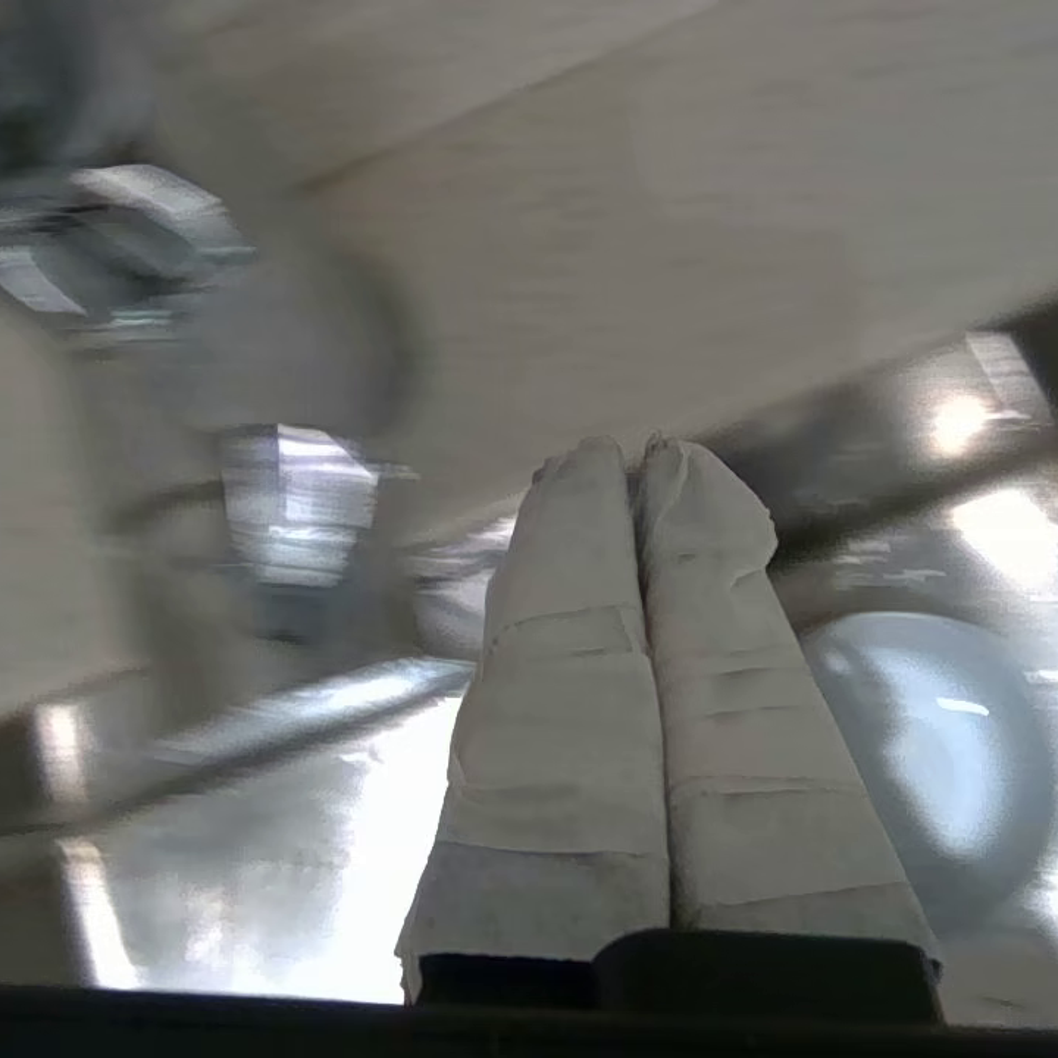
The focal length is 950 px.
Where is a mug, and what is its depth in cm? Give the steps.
Position in the image: (942, 735)
Opposite edges: (891, 612), (1019, 888)
Span in the image = √((1019 − 891)² + (888 − 612)²) = 304 px
Real span ≈ 11.4 cm
Distance from the camera = focal length × real span / span in the image = 950 × 11.4 / 304 = 35.6 cm
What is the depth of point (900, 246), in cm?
20.7
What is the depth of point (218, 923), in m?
0.412
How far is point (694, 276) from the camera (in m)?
0.215
